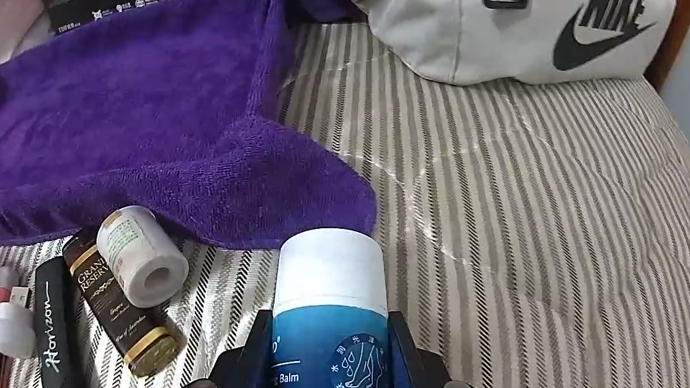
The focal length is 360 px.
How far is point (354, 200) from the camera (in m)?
0.144
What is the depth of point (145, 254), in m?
0.118
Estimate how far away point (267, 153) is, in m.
0.127
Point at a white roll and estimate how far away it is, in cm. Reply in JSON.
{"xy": [148, 268], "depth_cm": 11.8}
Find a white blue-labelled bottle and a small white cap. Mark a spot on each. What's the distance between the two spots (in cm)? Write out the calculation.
White blue-labelled bottle: pixel (330, 352), depth ≈ 8.7 cm
Small white cap: pixel (328, 265), depth ≈ 9.8 cm
Gap in the image plane ≈ 2.1 cm
Depth gap = 9.8 - 8.7 = 1.1 cm
Distance = √(gap in the image plane² + depth gap²) = √(2.1² + 1.1²) = 2.4 cm
